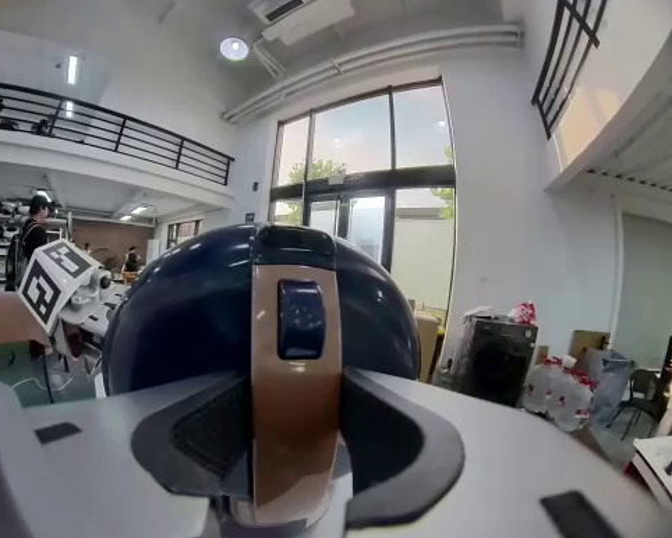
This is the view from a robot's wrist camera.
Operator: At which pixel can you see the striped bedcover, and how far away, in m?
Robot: This photo doesn't show any striped bedcover.
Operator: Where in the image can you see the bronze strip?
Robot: (294, 365)
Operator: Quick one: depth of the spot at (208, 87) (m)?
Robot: Its depth is about 3.64 m.
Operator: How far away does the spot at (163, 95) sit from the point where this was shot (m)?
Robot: 2.85 m, roughly.
